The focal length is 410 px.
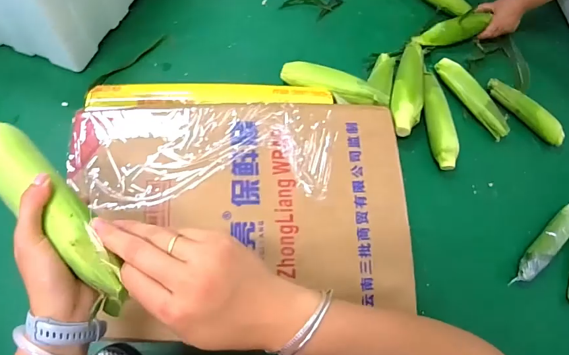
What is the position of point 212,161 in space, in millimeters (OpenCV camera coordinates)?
(-87, -20, 489)

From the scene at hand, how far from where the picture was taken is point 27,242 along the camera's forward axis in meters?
0.24

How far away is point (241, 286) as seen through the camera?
24.4 cm

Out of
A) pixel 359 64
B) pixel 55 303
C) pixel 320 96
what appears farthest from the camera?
pixel 359 64

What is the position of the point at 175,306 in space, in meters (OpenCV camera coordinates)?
(-0.065, 0.078, 0.228)

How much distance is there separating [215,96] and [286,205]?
0.850 feet

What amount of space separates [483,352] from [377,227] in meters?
0.22

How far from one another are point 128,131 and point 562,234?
83.6cm

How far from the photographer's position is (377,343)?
0.899 feet

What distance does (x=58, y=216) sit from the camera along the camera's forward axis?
260 mm

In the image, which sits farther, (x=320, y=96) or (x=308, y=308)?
(x=320, y=96)

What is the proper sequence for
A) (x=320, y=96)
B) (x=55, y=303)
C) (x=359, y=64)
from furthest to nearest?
(x=359, y=64) > (x=320, y=96) > (x=55, y=303)

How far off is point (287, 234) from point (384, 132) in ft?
0.64

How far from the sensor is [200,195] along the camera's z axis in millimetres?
474

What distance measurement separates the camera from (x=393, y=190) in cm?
50.2

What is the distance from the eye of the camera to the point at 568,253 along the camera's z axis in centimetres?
75.9

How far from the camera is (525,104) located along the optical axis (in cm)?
82.3

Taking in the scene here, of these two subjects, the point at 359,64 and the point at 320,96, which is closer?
the point at 320,96

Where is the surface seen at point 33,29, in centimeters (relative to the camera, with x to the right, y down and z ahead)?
(-46.8, -29.8, 63.2)

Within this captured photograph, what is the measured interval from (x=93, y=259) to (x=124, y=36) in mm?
687

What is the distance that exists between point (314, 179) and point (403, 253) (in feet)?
0.47

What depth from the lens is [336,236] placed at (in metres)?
0.48

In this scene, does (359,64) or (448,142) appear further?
(359,64)
